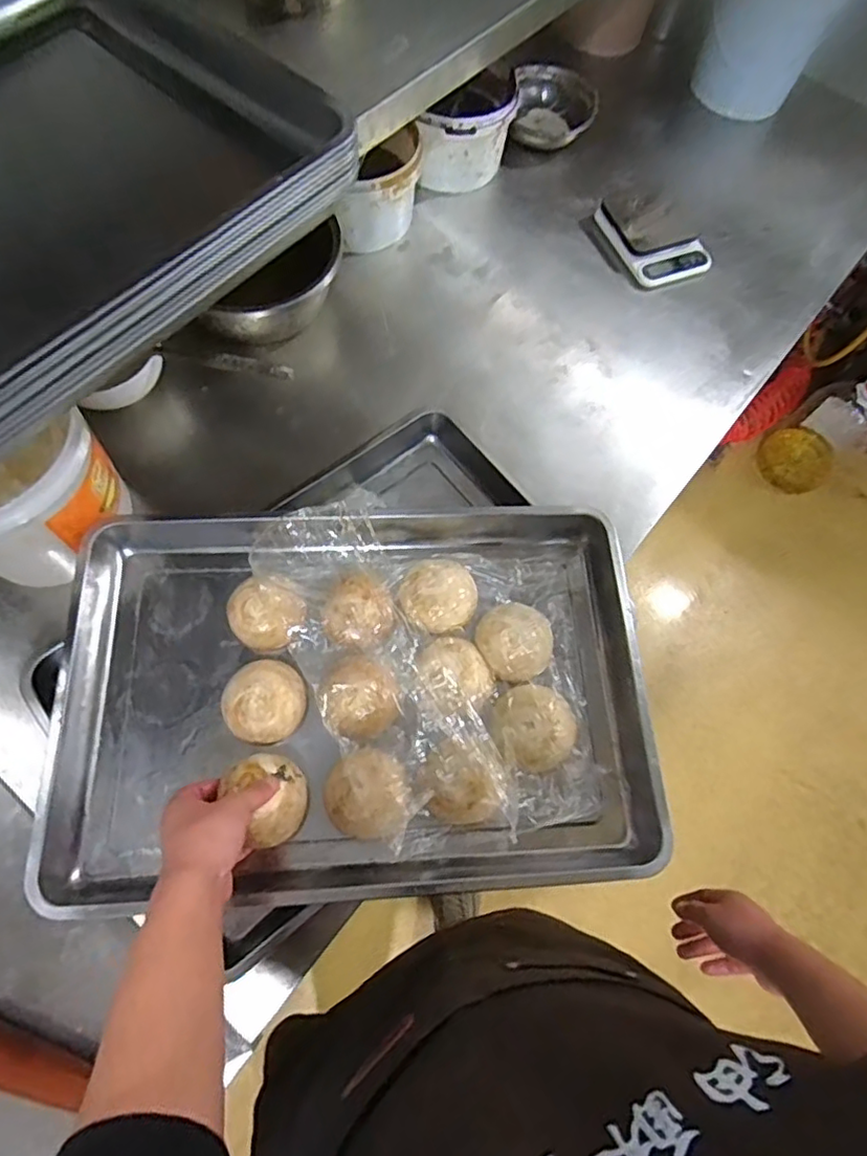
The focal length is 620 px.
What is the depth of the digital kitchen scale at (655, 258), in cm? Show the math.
Opposite edges: (592, 221), (712, 264)
True size ≈ 20.7 cm
Size in the image = sqrt((712 - 592)^2 + (264 - 221)^2) = 127 px
Depth = focal length * true size / size in the image = 620 * 20.7 / 127 = 101.1 cm
